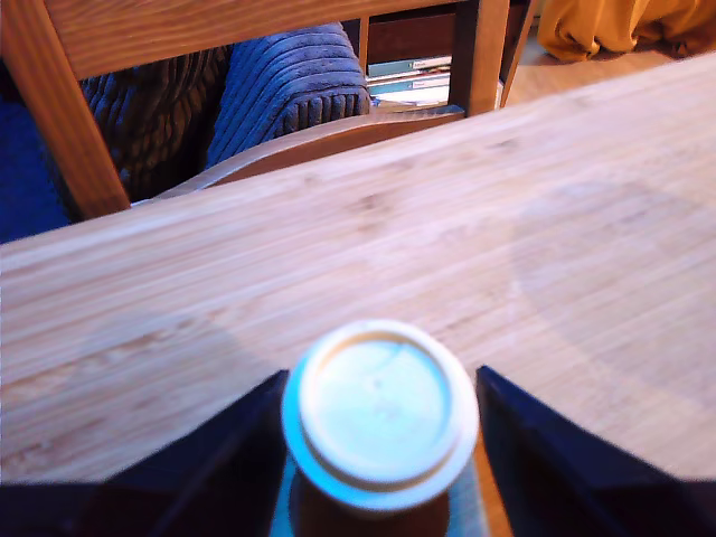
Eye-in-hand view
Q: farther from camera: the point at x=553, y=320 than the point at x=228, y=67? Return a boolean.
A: False
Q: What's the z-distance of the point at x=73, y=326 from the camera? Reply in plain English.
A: It's about 149 mm away.
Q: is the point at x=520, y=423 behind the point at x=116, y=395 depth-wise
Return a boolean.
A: False
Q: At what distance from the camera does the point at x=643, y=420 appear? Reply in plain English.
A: Close to 138 mm.
